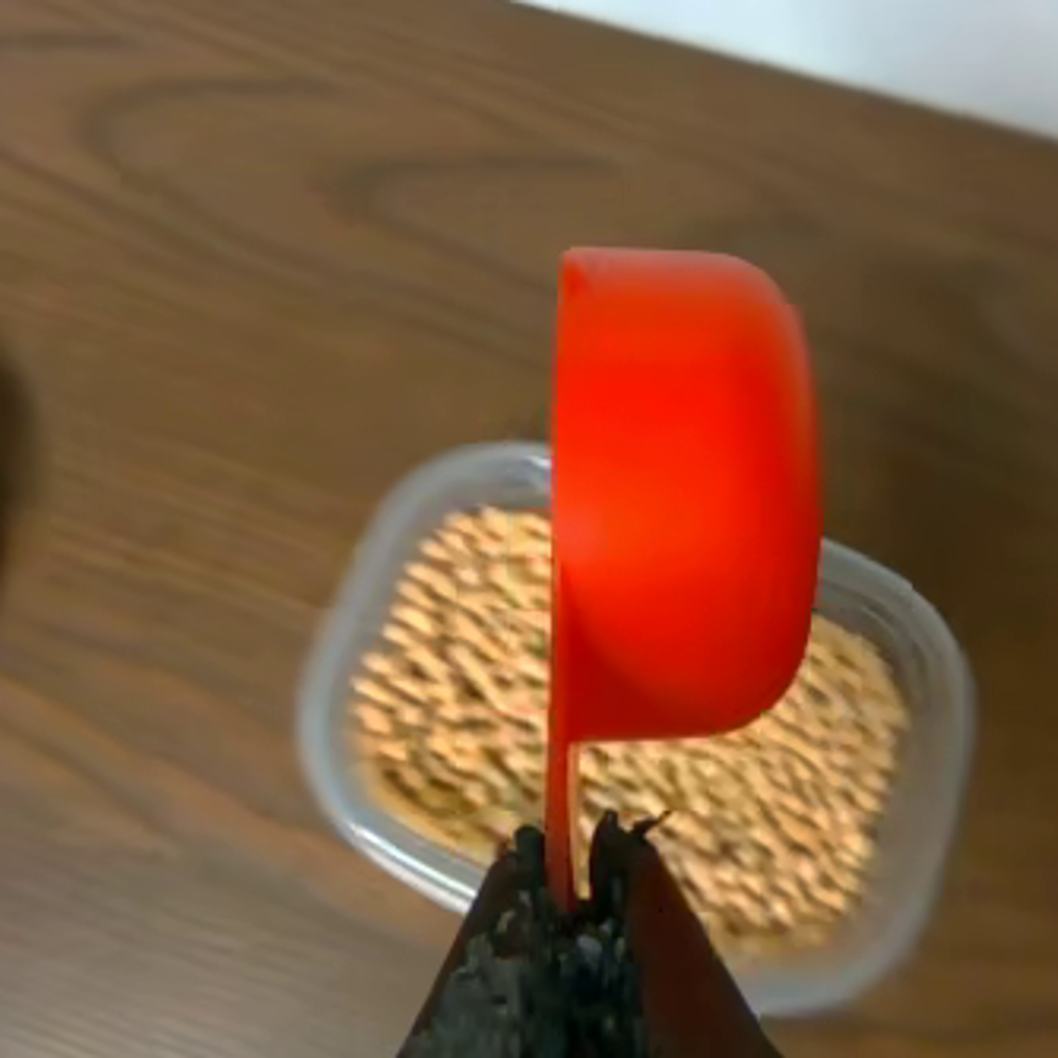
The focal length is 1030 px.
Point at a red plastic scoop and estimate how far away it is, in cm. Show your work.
Pixel: (688, 524)
Edges: (556, 576), (816, 581)
Size in the image = √((816 - 556)² + (581 - 576)²) = 260 px
Physical size ≈ 2.7 cm
Distance from the camera = focal length · physical size / size in the image = 1030 · 2.7 / 260 = 10.7 cm
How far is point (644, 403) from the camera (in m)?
0.101
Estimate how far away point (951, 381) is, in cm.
36.1
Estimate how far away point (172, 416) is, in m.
0.362
